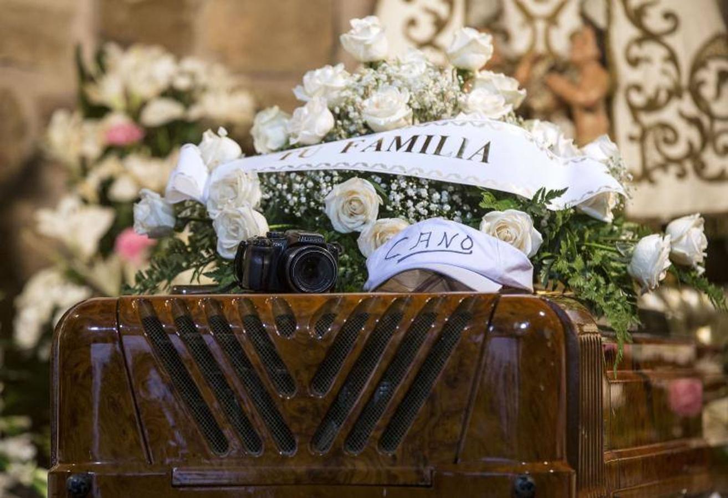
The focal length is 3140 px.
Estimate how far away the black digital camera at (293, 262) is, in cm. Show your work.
Edges: (234, 262), (337, 262)
Real span ≈ 10.4 cm
Span in pixels = 337 − 234 = 103 px
Depth = focal length × real span / span in pixels = 3140 × 10.4 / 103 = 317.0 cm
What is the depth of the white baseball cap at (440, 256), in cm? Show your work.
Edges: (365, 262), (533, 265)
Real span ≈ 16.9 cm
Span in pixels = √((533 − 365)² + (265 − 262)²) = 168 px
Depth = focal length × real span / span in pixels = 3140 × 16.9 / 168 = 315.9 cm
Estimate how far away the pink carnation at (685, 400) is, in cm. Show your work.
Edges: (685, 378), (685, 417)
Real span ≈ 4.5 cm
Span in pixels = 417 − 378 = 39 px
Depth = focal length × real span / span in pixels = 3140 × 4.5 / 39 = 362.3 cm
